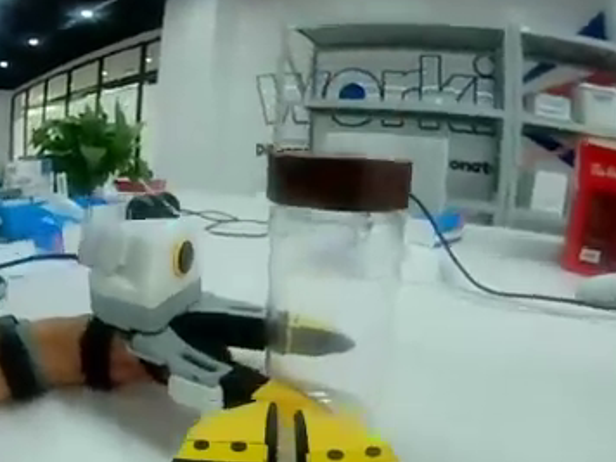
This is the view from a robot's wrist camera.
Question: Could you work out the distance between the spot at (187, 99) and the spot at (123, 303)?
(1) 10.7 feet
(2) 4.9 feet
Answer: (1)

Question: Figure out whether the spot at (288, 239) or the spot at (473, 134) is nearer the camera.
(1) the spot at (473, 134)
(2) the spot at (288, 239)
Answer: (2)

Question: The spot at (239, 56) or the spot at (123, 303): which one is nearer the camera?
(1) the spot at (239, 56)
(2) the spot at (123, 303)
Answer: (2)

